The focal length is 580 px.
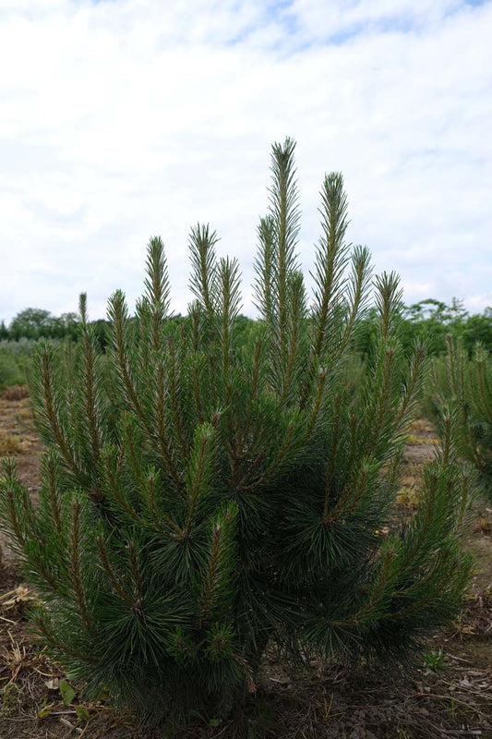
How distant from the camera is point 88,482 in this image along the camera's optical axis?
222 cm

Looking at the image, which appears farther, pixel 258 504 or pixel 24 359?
pixel 24 359

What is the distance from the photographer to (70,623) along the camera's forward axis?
6.65ft

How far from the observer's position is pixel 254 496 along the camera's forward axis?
81.3 inches

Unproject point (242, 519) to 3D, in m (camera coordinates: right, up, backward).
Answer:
(-0.01, -0.55, -2.14)

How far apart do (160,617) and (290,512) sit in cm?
58

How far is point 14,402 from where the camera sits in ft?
45.8

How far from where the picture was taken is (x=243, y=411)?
2031 millimetres

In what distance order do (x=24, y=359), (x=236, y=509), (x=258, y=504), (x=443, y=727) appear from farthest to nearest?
(x=24, y=359)
(x=443, y=727)
(x=258, y=504)
(x=236, y=509)

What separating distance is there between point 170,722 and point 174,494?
3.24ft

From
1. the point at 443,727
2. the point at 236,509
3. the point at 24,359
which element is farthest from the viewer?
the point at 24,359

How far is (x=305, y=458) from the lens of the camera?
2152 mm

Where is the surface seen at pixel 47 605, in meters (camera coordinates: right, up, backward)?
(-0.91, -1.08, -2.66)

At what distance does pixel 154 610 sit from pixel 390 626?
0.99 m

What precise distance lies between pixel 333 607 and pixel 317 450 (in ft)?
1.94

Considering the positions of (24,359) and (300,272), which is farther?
(24,359)

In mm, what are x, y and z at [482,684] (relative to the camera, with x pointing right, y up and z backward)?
(1177, -1570, -2885)

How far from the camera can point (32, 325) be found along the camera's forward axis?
34469mm

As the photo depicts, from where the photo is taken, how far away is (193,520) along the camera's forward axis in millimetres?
1949

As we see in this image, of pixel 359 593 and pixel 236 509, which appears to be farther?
pixel 359 593

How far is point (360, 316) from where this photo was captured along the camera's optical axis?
7.77 ft

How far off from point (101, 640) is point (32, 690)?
4.07 feet

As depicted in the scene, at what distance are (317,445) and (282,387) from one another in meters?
0.26
